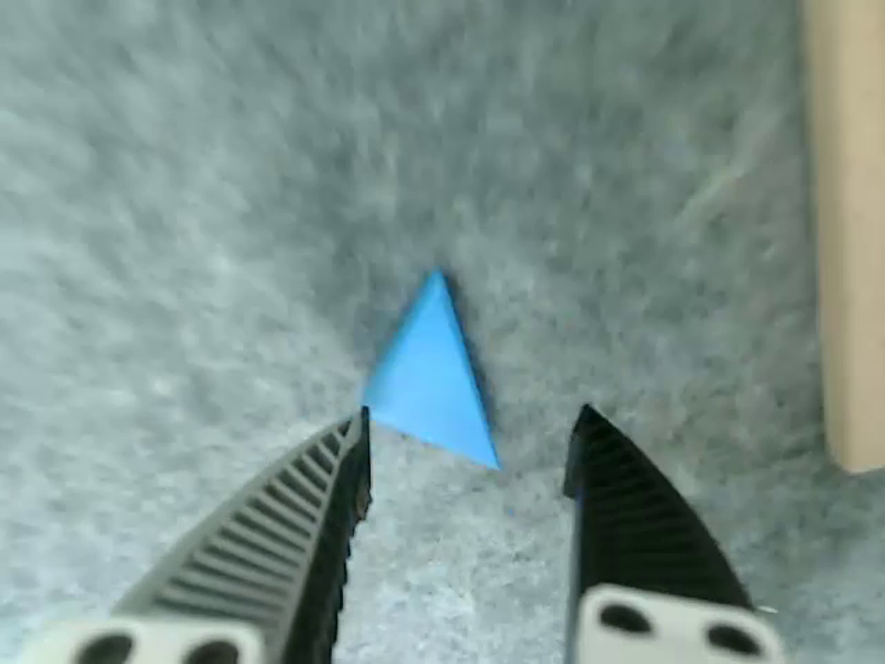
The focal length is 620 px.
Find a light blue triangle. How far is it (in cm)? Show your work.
Position in the image: (422, 393)
Edge pixels: (364, 400), (470, 368)
Size in the image = √((470 - 364)² + (400 - 368)²) = 111 px
True size ≈ 2.5 cm
Depth = focal length · true size / size in the image = 620 · 2.5 / 111 = 14.0 cm
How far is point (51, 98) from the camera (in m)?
0.109
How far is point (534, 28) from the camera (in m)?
0.110
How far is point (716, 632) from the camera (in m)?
0.074
